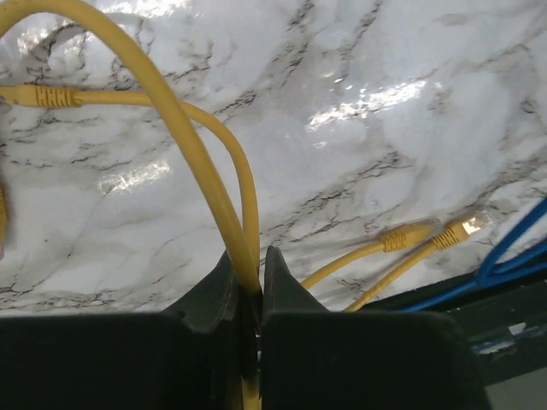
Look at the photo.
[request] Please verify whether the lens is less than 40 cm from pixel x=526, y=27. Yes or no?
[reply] Yes.
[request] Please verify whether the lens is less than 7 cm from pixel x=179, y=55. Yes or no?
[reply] No.
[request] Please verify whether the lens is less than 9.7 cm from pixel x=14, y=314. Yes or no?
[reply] No.
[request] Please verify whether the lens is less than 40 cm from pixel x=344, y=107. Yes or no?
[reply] Yes.
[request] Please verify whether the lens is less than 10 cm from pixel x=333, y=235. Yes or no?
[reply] No.
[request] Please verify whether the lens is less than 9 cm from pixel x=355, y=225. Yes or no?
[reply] No.
